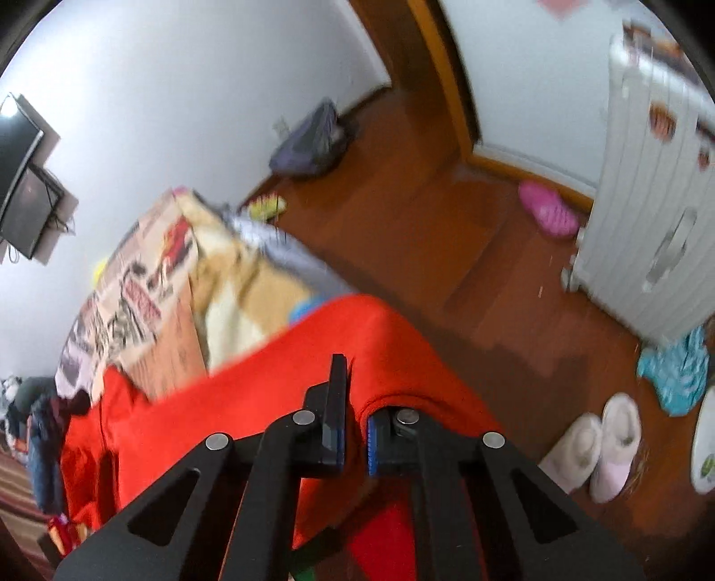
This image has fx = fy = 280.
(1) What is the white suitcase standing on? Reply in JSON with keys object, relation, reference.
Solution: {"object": "white suitcase", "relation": "on", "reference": "wooden floor"}
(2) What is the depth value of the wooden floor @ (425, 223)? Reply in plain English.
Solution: That's 88.2 centimeters.
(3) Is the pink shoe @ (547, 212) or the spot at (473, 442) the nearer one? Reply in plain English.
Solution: The spot at (473, 442) sits closer.
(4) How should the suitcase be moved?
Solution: Roll it upright on its wheels.
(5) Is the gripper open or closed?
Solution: The gripper is nearly closed, pinching red fabric.
